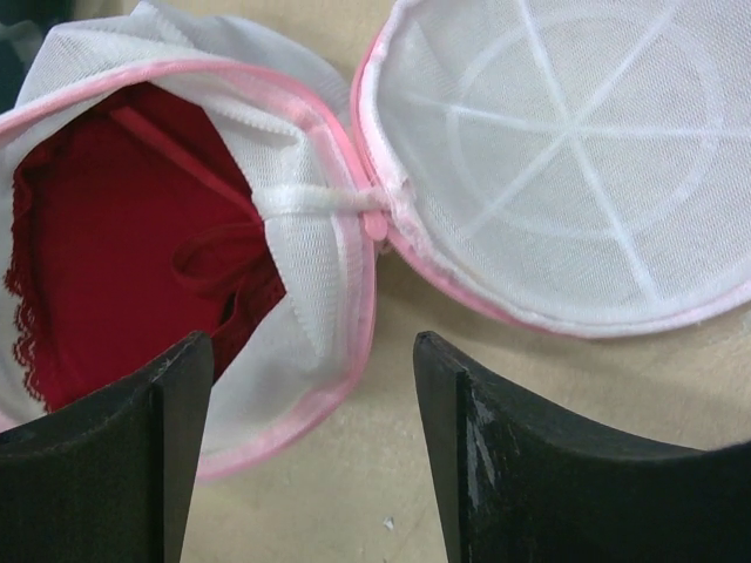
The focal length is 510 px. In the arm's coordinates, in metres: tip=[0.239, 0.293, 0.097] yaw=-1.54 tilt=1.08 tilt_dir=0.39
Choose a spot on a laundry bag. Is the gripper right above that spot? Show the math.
Laundry bag: at (559, 143)
Where the gripper would land: (339, 340)
Offset right in the picture ~ 0.057 m
Offset up in the picture ~ 0.074 m
Picture right, in the arm's axes = (cos(yaw), sin(yaw)) = (cos(-1.54), sin(-1.54)) = (0.031, -1.000)
Picture up, in the arm's axes = (-sin(yaw), cos(yaw)) = (1.000, 0.031)
Move = offset right * picture right + offset up * picture up = 0.057 * (0.031, -1.000) + 0.074 * (1.000, 0.031) = (0.076, -0.055) m
Goal = tip + move = (0.239, 0.293) + (0.076, -0.055) = (0.315, 0.238) m
Distance to move = sqrt(0.076**2 + (-0.055)**2) = 0.094 m
Lined up (within 0.02 m)? 0.094 >= 0.02, so no
